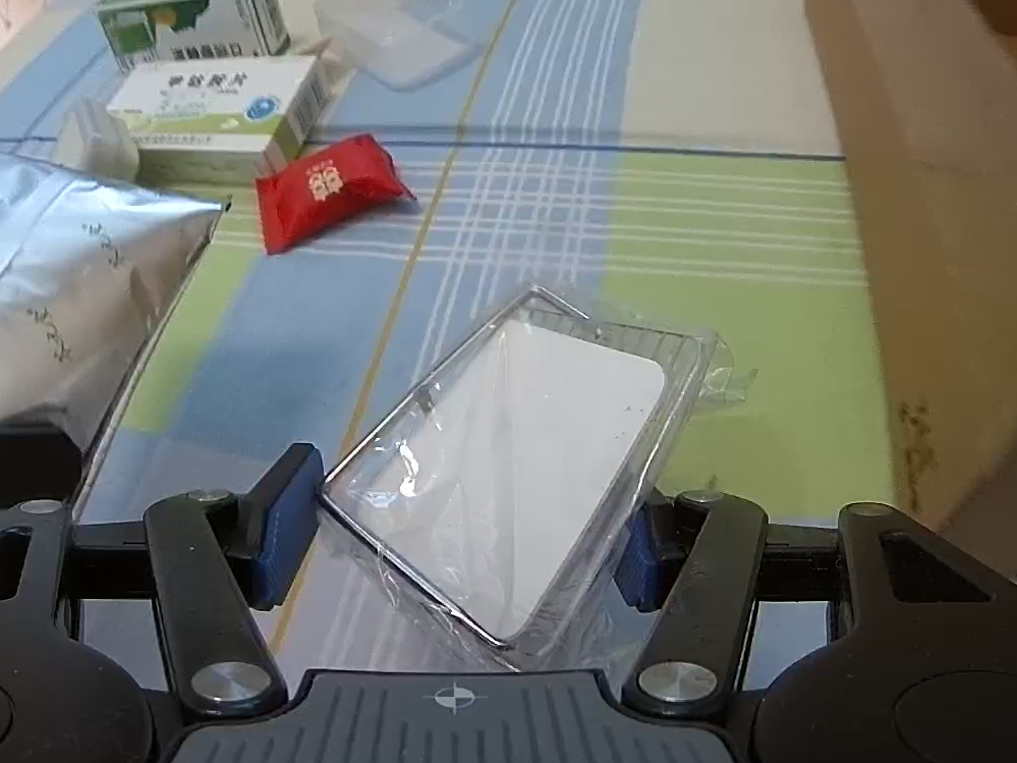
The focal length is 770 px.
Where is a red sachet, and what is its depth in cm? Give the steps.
Pixel: (344, 178)
Edges: (260, 217), (393, 162)
Span in pixels = sqrt((393 - 260)**2 + (217 - 162)**2) = 144 px
Actual span ~ 6.4 cm
Distance = focal length * actual span / span in pixels = 770 * 6.4 / 144 = 34.2 cm
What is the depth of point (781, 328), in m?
0.255
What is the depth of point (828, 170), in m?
0.305
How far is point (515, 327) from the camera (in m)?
0.150
